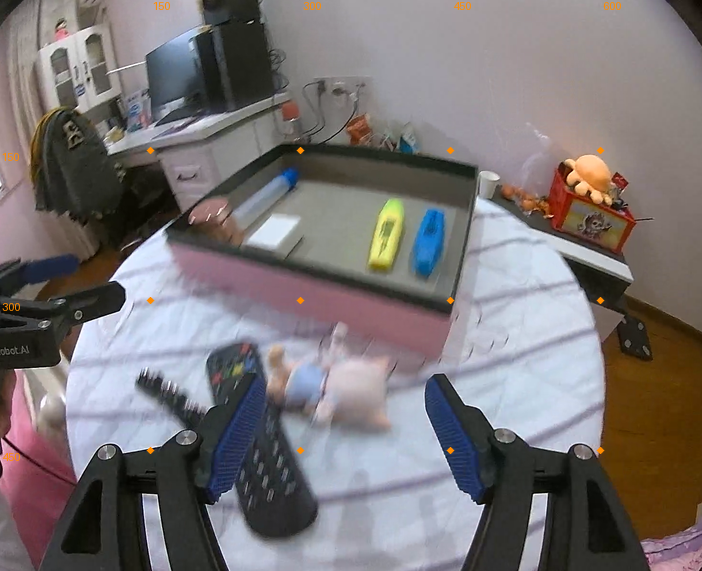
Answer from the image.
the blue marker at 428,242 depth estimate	0.27 meters
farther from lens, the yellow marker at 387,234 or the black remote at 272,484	the yellow marker
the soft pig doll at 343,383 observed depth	0.16 meters
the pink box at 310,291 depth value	0.22 meters
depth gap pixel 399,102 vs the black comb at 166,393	0.80 meters
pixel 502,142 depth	0.91 meters
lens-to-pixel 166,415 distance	0.18 meters
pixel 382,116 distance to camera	1.05 meters
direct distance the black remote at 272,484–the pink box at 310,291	0.13 meters
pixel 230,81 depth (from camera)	0.82 meters
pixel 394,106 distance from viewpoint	1.00 meters
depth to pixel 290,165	0.41 meters
